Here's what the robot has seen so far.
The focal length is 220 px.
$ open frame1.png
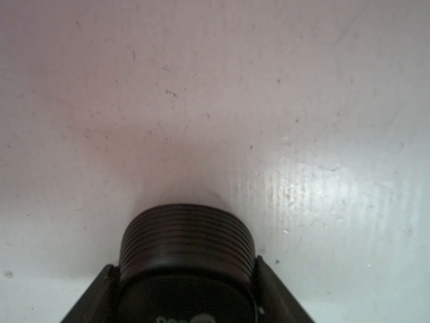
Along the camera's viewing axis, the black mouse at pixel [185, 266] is 7.8 cm out.
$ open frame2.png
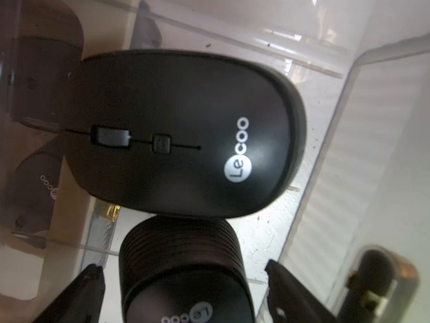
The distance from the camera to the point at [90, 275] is 8.2 cm.
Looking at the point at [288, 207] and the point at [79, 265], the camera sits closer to the point at [79, 265].
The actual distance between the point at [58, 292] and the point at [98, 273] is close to 7.1 cm.
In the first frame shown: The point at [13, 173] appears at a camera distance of 9.1 cm.
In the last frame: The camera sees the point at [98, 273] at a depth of 9.0 cm.
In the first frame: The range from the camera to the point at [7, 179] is 9.1 cm.
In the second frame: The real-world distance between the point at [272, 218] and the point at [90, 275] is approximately 16.8 cm.
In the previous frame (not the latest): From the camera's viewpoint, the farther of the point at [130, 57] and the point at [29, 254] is the point at [29, 254].
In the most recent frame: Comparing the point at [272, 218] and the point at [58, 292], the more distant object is the point at [272, 218].
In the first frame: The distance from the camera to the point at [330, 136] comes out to 9.2 cm.
